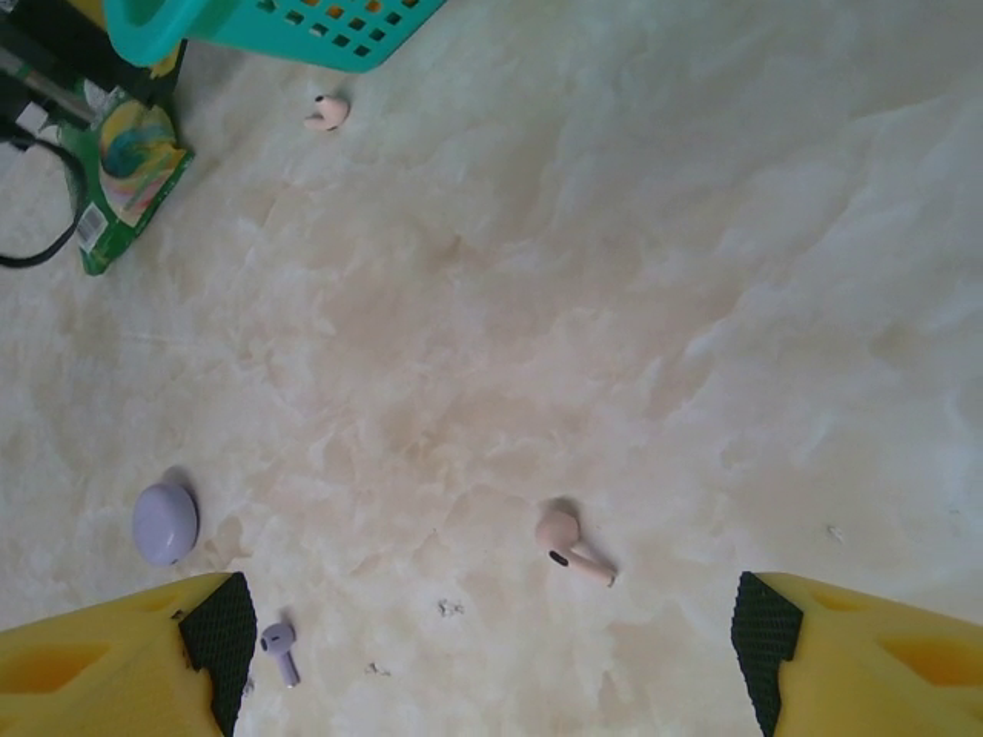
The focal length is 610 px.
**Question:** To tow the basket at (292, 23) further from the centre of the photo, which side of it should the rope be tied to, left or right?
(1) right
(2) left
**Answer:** 2

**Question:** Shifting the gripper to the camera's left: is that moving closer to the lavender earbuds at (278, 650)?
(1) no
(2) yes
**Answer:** 2

